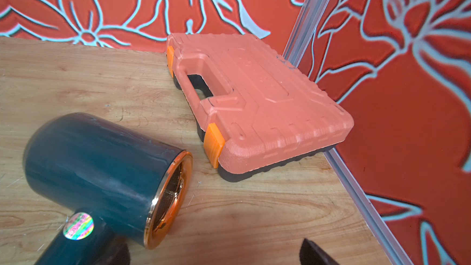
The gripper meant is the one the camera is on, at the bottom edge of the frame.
> am I lined up on the orange tool case near (268, 119) to within 3 centimetres
No.
> What tool-frame translation puts the tip on the handle near (69, 256) in cm? Use a full sentence.
I can touch the handle near (69, 256) with my fingertips by moving 8.9 centimetres left, 1.6 centimetres down and 0.7 centimetres forward.
> Is the rainbow sticker near (78, 229) sitting left or right of the fingertips? Use a full sentence.
Aligning the TCP with the rainbow sticker near (78, 229) requires a shift to the left.
> From where this photo was taken, how far away is the orange tool case near (268, 119) in cm? Use a full sentence.
Seen from the camera, the orange tool case near (268, 119) lies at a depth of 20.8 centimetres.
> Estimate the camera's range to the rainbow sticker near (78, 229). Answer in cm. Use a full sentence.
The distance between the lens and the rainbow sticker near (78, 229) is 11.8 centimetres.
